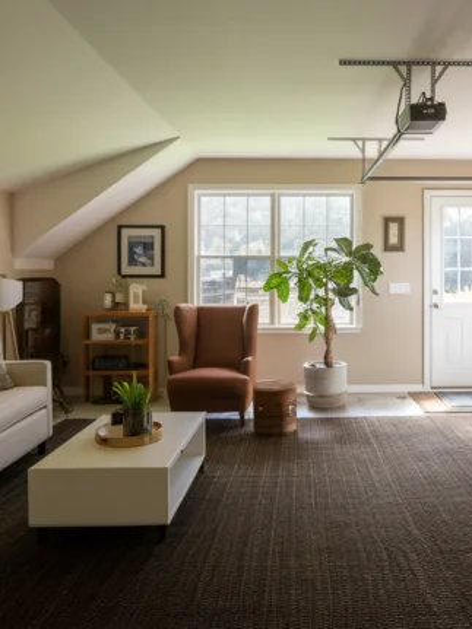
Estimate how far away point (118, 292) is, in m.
6.348
